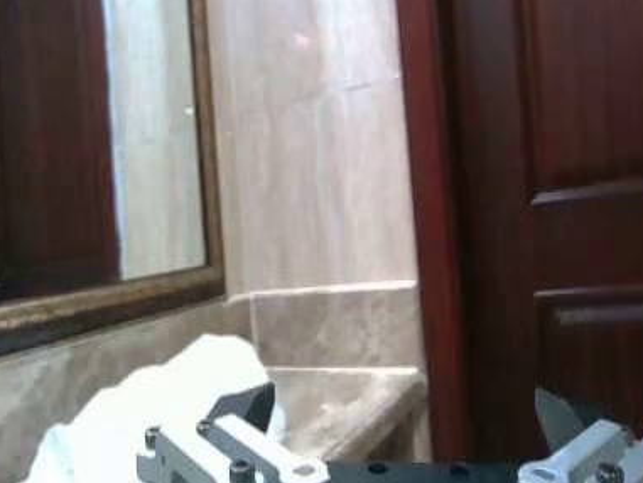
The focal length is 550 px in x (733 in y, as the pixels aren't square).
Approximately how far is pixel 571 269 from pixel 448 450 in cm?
32.9

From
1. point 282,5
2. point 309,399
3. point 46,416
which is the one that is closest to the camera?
point 46,416

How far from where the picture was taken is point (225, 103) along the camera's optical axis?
1.174 metres

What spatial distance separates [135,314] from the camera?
88.9 cm

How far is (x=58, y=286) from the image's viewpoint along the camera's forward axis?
59.12 inches

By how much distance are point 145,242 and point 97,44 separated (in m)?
0.372

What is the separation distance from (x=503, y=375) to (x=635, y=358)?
23.1 cm

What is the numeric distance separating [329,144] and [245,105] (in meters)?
0.209

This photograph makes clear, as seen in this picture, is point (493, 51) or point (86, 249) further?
point (86, 249)

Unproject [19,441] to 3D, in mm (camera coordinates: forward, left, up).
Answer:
(729, 371, -185)

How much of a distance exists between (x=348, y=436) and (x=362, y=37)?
0.569 m

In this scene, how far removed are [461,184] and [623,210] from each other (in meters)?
0.286

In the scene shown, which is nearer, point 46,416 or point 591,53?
point 46,416

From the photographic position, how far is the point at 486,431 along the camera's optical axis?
1035 millimetres

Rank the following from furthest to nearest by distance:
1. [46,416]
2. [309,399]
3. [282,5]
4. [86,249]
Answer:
[86,249] → [282,5] → [309,399] → [46,416]

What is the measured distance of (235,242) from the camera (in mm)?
1148

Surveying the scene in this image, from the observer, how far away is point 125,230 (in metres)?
1.313

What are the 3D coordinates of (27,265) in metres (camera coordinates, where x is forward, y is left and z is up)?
(1.599, 0.798, -0.048)

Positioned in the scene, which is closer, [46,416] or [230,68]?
[46,416]

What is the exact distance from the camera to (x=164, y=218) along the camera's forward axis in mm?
1271

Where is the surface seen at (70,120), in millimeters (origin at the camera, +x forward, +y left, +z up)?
(1494, 646, 237)

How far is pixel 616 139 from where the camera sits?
2.968ft

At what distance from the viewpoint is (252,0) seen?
1.151 meters
